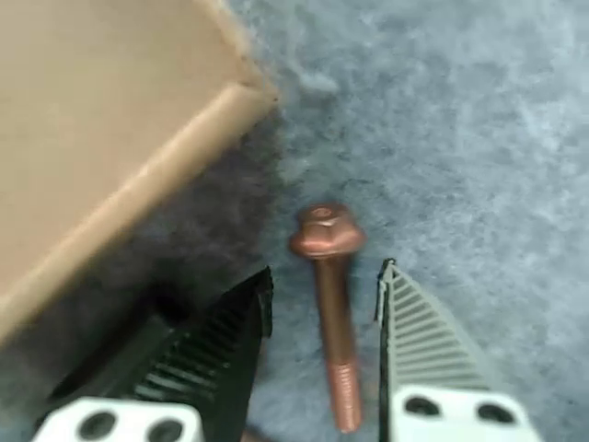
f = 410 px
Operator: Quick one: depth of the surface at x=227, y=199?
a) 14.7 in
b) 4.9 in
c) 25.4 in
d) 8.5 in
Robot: b)
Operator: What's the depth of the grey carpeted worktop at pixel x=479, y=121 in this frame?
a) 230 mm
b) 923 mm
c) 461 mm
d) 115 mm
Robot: d)
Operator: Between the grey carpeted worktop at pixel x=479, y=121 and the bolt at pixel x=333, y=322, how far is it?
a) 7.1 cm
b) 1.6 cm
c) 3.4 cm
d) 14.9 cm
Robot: a)
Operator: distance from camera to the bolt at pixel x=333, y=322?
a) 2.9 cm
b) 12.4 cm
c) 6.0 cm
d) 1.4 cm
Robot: b)
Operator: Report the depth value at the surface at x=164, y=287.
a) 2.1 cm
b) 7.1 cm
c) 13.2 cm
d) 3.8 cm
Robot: c)
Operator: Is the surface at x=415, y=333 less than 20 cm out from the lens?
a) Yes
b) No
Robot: a)
